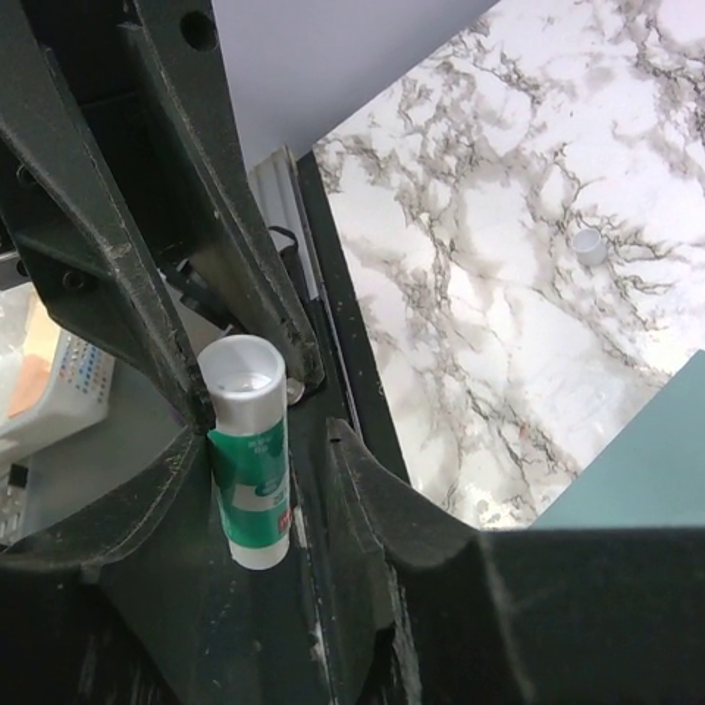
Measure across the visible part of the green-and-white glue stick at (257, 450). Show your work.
Actual span ≈ 1.8 cm
Edges: (211, 457), (287, 447)
Span in pixels = √((287 − 211)² + (457 − 447)²) = 77 px
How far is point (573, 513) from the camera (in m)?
0.356
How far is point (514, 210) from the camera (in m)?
0.487
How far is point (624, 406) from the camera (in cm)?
36.5
